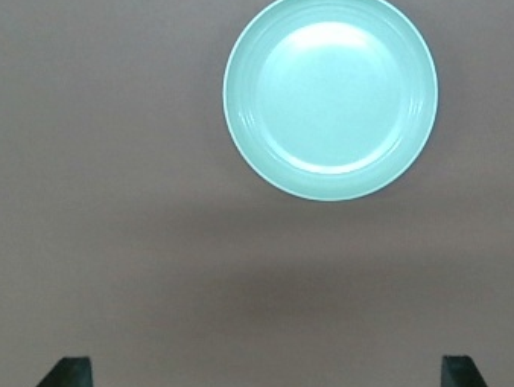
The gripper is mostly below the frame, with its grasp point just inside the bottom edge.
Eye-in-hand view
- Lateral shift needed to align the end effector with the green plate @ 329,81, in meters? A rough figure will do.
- right: 0.03 m
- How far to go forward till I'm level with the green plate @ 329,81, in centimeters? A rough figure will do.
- about 41 cm
